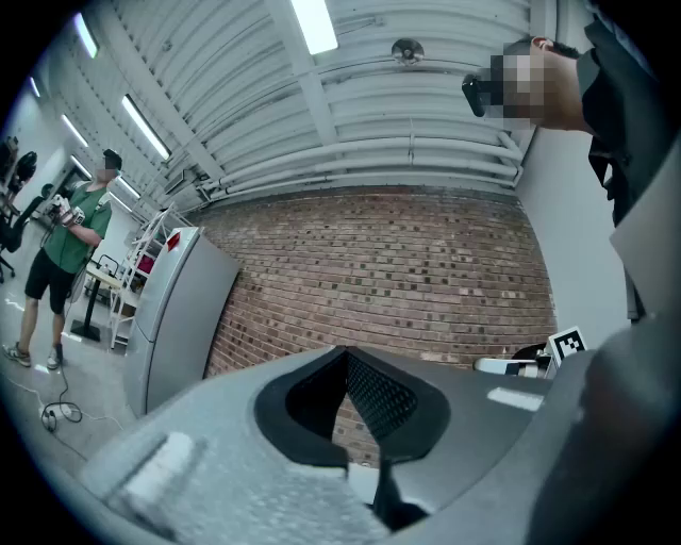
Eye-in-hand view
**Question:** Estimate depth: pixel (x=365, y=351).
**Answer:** 96 mm

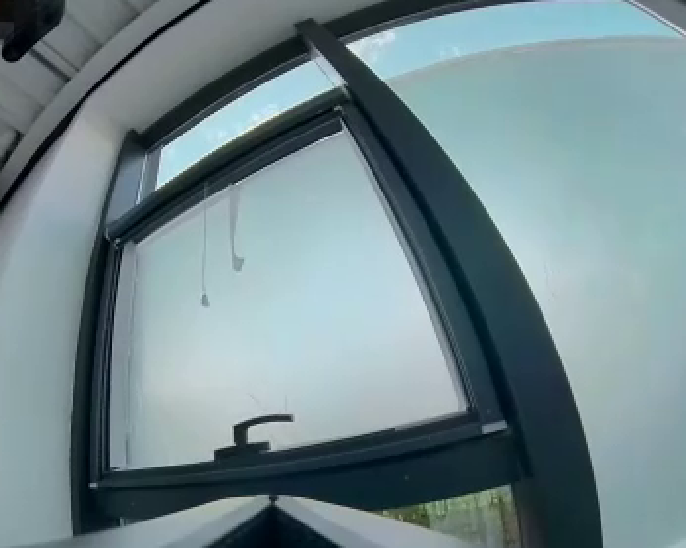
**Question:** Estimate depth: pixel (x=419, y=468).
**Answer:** 334 mm

